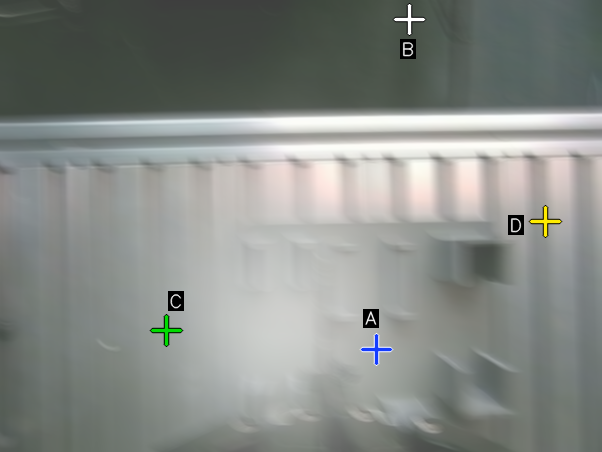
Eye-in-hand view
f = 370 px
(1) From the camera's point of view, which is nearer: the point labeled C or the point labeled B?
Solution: The point labeled C
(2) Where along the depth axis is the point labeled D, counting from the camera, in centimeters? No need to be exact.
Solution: 31 centimetres
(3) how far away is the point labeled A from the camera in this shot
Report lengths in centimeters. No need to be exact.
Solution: 29 centimetres
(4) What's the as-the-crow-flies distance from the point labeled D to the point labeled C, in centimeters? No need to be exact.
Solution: 32 centimetres
